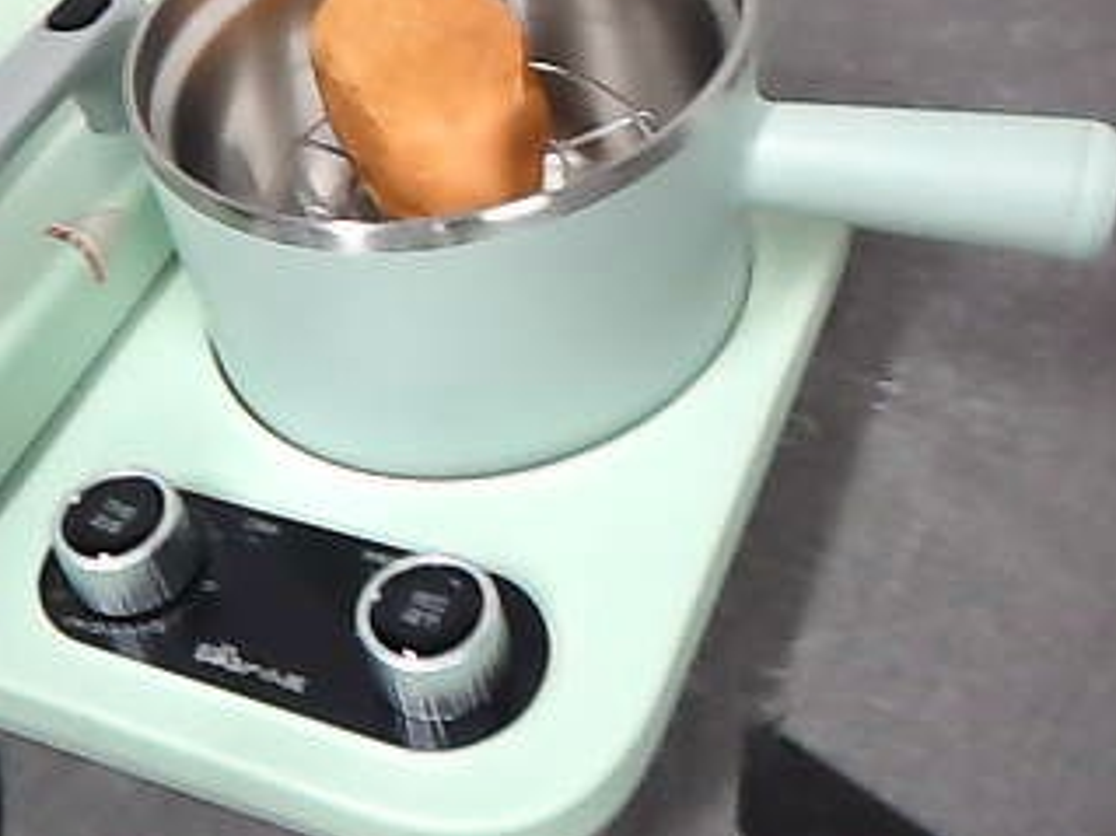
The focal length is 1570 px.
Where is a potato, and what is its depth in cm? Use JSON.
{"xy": [421, 78], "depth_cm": 38.6}
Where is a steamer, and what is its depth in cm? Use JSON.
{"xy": [456, 222], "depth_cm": 33.9}
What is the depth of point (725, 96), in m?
0.358
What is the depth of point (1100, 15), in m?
0.561
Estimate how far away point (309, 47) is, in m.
0.440
